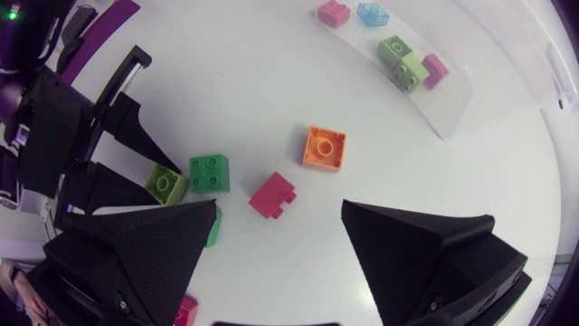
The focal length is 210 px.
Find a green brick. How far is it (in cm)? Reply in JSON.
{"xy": [210, 167], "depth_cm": 16.5}
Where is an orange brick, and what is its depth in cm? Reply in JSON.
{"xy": [327, 140], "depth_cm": 16.6}
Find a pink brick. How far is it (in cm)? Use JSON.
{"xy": [432, 64], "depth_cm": 17.0}
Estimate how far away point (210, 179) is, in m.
0.165
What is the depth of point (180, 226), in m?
0.067
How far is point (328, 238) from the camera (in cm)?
16.6
